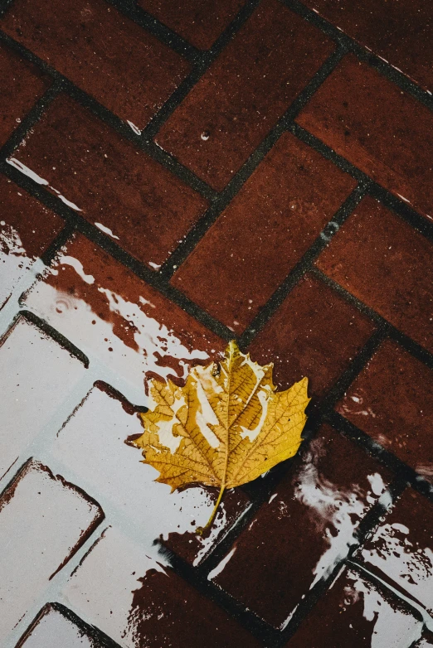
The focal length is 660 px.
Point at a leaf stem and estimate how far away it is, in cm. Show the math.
Position in the image: (212, 514)
Edge pixels: (201, 534), (225, 485)
Size in the image = √((225 - 201)² + (534 - 485)²) = 55 px
Actual size ≈ 5.8 cm
Depth = focal length × actual size / size in the image = 660 × 5.8 / 55 = 69.6 cm
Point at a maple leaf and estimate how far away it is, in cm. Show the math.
Position in the image: (221, 424)
Edge pixels: (138, 447), (308, 398)
Size in the image = √((308 - 138)² + (447 - 398)²) = 177 px
Actual size ≈ 18.0 cm
Depth = focal length × actual size / size in the image = 660 × 18.0 / 177 = 67.1 cm
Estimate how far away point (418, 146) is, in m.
0.706
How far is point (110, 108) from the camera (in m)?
0.711
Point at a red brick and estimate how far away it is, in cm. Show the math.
Position in the image: (303, 527)
Edge pixels: (246, 605), (359, 449)
Size in the image = √((359 - 246)² + (605 - 449)²) = 193 px
Actual size ≈ 20.3 cm
Depth = focal length × actual size / size in the image = 660 × 20.3 / 193 = 69.4 cm
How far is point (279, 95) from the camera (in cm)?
70.6
